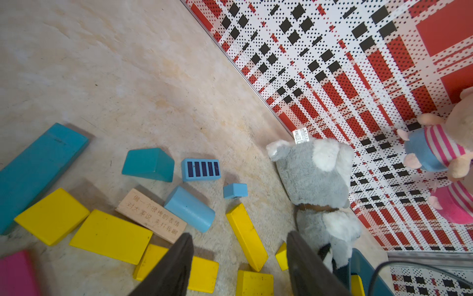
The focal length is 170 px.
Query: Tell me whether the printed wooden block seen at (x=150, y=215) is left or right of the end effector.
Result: left
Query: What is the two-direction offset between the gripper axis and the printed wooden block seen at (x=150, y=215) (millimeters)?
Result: left: 99 millimeters, then down: 61 millimeters
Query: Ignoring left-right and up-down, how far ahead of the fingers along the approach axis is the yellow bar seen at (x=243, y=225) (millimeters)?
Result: 115 millimeters
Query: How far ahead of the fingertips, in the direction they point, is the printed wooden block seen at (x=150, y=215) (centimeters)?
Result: 7.1 centimeters
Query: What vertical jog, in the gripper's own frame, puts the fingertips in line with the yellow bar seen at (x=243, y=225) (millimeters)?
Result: down: 130 millimeters
